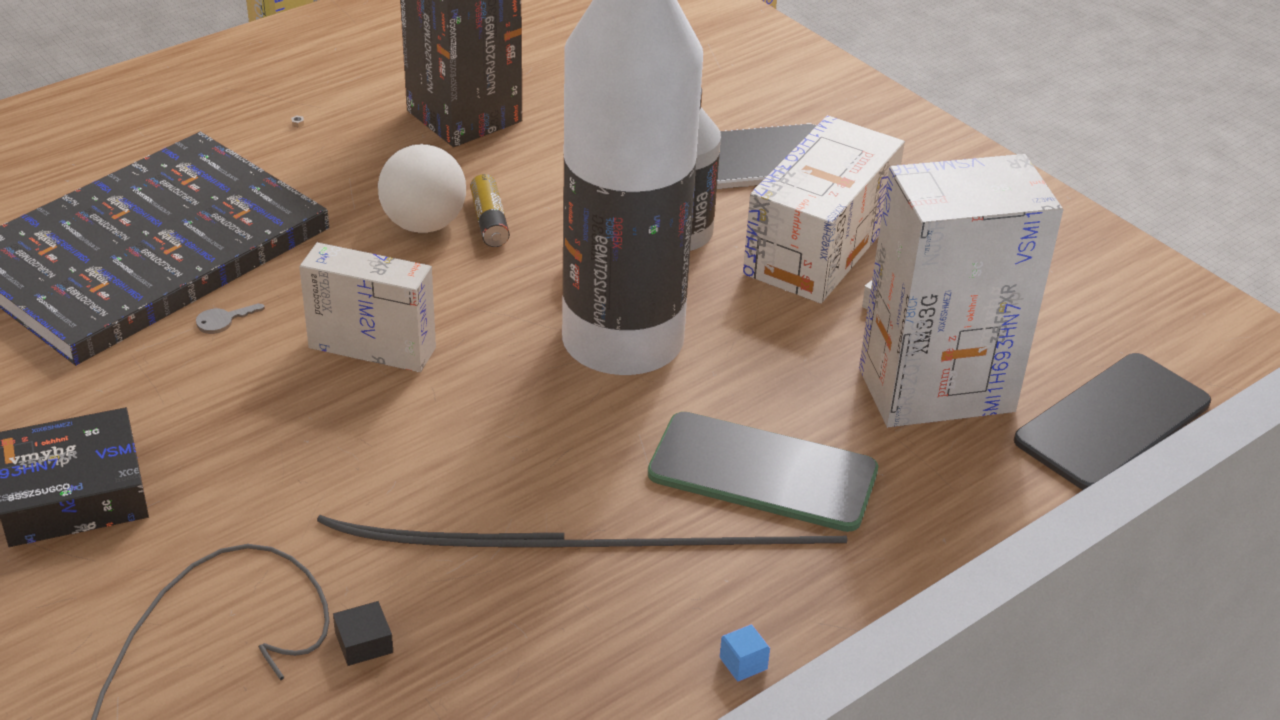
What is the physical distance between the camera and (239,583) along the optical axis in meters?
1.046

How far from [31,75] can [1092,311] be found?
8.059 ft

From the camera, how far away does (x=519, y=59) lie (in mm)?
1416

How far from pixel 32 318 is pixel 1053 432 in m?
0.712

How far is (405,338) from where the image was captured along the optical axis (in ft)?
3.889

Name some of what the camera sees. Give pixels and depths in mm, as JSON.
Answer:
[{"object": "box", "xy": [819, 208], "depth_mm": 1243}, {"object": "block", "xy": [744, 652], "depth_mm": 992}]

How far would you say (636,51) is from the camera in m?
1.055

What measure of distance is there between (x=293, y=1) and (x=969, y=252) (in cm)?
137.1

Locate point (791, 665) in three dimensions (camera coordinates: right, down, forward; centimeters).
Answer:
(8.9, 17.9, 101.2)

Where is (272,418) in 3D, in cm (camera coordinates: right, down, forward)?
(-24.7, 3.9, 116.1)

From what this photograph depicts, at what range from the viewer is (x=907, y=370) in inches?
45.04

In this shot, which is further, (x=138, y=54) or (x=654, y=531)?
(x=138, y=54)

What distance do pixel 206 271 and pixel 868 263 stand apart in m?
0.494

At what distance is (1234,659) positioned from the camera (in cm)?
77.6

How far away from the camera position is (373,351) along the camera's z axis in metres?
1.202

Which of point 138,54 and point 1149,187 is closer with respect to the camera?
point 1149,187

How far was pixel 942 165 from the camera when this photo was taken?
1.115m

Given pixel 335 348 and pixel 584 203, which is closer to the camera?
pixel 584 203
